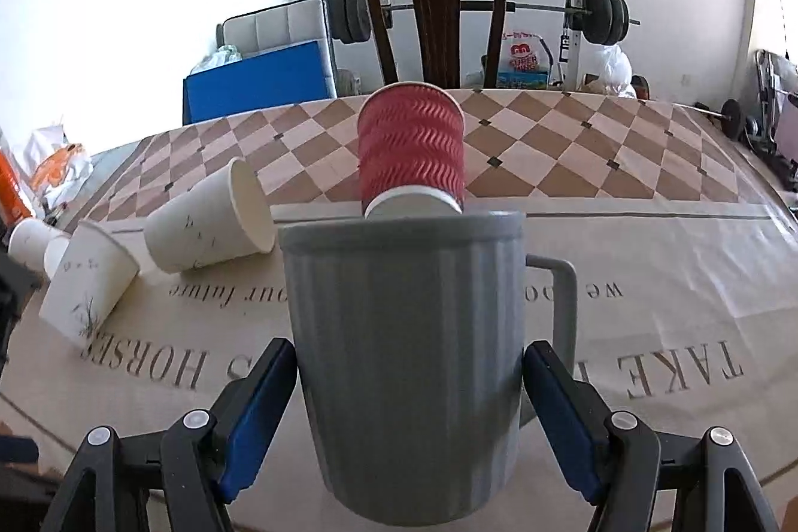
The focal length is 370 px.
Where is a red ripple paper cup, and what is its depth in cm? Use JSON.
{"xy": [410, 123], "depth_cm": 23.7}
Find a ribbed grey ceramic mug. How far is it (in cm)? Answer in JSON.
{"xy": [406, 312], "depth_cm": 8.4}
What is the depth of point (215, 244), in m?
0.23
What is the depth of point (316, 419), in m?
0.10
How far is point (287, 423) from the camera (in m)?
0.18
